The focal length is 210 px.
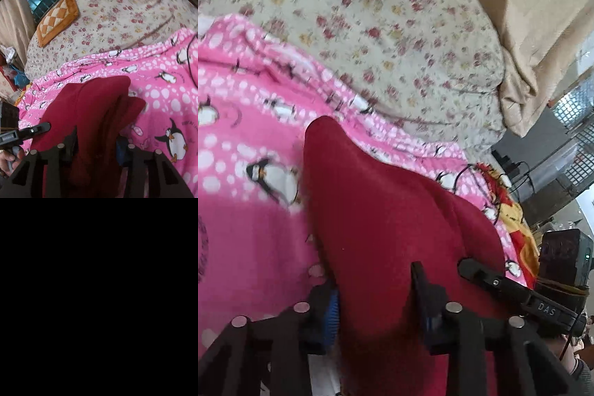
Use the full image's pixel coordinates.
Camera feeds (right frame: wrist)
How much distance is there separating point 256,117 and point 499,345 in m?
0.266

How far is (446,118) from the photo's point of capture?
0.513 metres

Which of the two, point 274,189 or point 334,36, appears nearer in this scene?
point 274,189

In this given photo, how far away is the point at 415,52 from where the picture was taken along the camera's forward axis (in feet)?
1.304

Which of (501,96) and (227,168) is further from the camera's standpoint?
(501,96)

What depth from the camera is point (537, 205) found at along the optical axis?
4.736 ft

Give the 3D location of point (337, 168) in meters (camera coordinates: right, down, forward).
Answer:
(-0.039, -0.021, 0.140)

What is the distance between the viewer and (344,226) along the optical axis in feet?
0.404

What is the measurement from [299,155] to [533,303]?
0.257 metres

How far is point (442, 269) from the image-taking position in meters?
0.160

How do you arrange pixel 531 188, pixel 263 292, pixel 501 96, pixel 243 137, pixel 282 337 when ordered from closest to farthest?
1. pixel 282 337
2. pixel 263 292
3. pixel 243 137
4. pixel 501 96
5. pixel 531 188

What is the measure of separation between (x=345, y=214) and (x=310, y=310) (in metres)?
0.063

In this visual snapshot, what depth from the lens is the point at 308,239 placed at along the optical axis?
0.132 metres

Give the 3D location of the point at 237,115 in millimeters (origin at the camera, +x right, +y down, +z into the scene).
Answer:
(-153, -85, 157)

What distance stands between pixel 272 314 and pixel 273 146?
150mm

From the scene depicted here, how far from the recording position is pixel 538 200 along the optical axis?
1.420 metres

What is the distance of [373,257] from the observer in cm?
11.2
